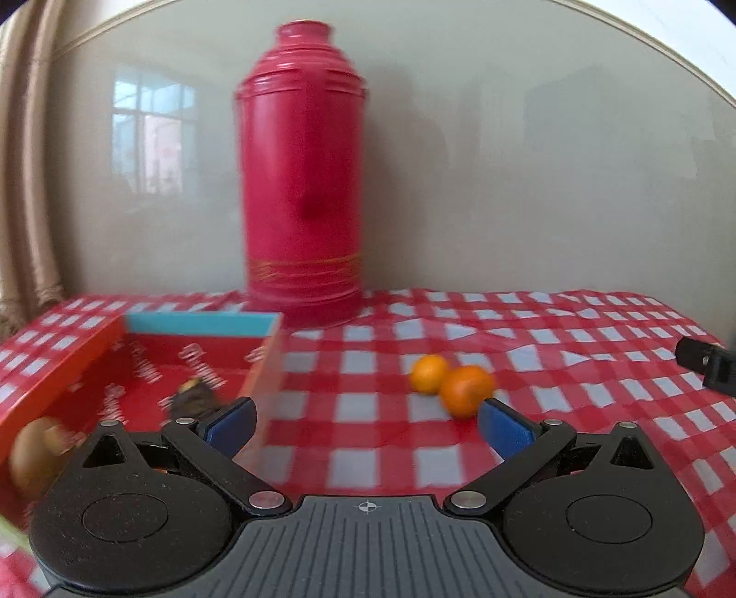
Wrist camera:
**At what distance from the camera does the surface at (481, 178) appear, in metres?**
0.460

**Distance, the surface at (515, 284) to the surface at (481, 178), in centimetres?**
17.8

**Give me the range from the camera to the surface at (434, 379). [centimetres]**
26.1

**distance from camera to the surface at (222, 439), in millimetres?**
102

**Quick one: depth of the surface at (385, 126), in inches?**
17.0

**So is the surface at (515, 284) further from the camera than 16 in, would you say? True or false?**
true

